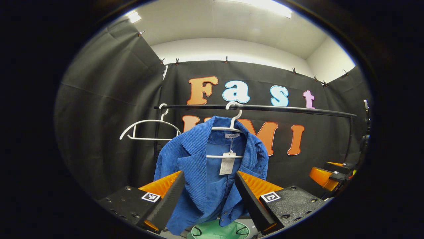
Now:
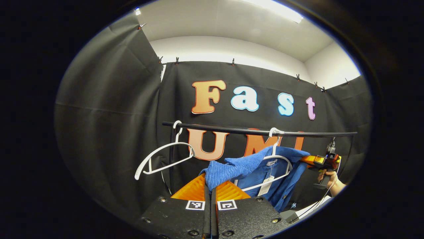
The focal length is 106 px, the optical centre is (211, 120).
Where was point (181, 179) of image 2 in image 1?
hidden
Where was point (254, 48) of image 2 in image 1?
[251, 47]
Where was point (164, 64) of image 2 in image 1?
[166, 65]
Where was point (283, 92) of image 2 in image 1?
[276, 84]
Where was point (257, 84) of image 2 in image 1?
[249, 78]
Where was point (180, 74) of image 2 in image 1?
[179, 73]
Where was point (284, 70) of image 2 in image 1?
[280, 66]
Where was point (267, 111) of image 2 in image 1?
[258, 102]
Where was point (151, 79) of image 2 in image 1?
[153, 77]
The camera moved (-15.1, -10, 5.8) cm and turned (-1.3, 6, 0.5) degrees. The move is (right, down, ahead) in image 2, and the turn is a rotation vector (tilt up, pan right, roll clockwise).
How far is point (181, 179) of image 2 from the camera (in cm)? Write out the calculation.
Match in image 1: hidden, so can't triangulate
Estimated depth ≈ 80.2 cm
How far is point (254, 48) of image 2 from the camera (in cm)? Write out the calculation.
Match in image 1: (251, 47)
Lens distortion: too large to triangulate
Estimated depth ≈ 101.1 cm
